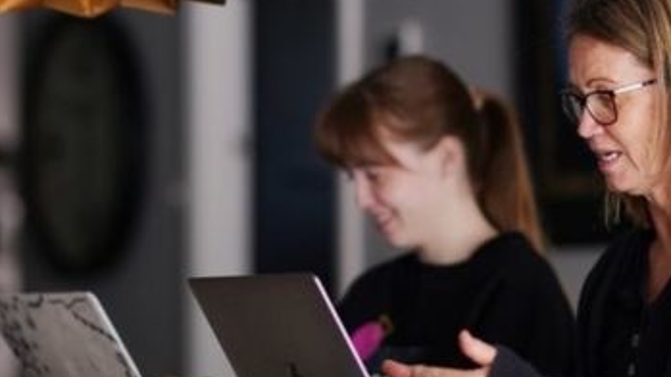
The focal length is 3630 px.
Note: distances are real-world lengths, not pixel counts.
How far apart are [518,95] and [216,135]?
379 centimetres

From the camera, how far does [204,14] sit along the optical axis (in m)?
11.6

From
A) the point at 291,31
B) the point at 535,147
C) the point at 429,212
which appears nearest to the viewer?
the point at 429,212

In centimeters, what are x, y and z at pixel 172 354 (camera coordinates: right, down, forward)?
(-54, 55, 1210)

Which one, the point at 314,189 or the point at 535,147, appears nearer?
the point at 535,147

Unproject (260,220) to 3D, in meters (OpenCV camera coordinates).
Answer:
(-0.23, 0.10, 11.39)

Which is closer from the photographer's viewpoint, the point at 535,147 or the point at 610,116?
the point at 610,116

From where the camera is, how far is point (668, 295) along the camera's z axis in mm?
3830

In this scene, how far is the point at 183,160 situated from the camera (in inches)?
467

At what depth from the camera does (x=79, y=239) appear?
1338 centimetres

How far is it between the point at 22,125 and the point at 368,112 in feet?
30.3

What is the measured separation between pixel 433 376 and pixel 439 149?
2.07m

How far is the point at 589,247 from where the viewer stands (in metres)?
7.44

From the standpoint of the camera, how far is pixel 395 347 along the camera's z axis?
521 centimetres

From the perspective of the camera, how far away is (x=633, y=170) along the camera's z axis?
3824 mm

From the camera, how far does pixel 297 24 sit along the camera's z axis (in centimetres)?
1151

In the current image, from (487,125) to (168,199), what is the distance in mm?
6683

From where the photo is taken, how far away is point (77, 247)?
13381 mm

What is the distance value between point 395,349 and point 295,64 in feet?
21.1

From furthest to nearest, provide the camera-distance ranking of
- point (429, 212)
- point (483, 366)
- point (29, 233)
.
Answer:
point (29, 233)
point (429, 212)
point (483, 366)

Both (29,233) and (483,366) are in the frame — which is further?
(29,233)

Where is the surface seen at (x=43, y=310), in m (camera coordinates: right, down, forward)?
(-0.36, 0.15, 4.43)

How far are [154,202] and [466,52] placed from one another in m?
4.23
